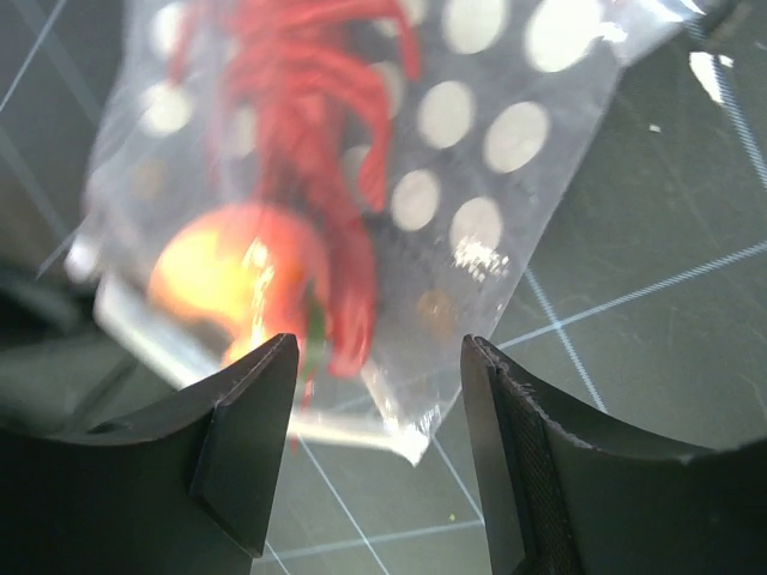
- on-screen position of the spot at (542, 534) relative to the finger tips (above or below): Below
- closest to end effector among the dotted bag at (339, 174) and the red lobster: The dotted bag
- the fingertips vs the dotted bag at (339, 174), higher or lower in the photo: Lower
